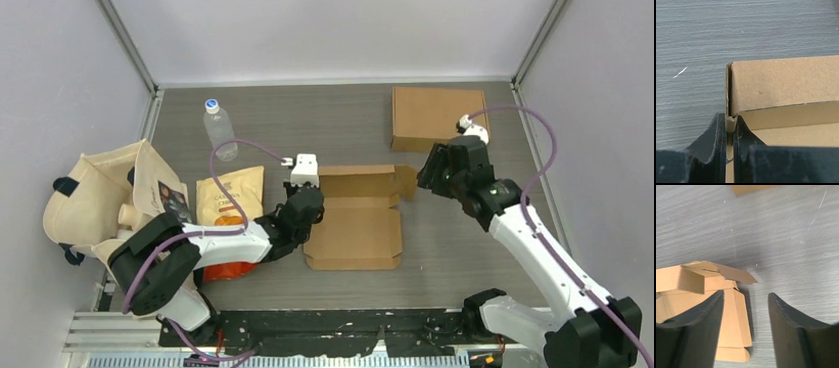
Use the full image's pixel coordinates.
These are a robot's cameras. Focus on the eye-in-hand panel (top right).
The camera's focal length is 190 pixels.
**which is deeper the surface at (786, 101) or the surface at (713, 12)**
The surface at (713, 12)

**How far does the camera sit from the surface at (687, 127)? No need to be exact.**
9 in

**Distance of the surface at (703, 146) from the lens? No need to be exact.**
3 in

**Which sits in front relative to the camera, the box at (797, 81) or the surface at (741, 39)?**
The box at (797, 81)

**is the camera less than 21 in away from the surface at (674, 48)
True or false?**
True

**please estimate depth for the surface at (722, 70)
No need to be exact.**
10 in

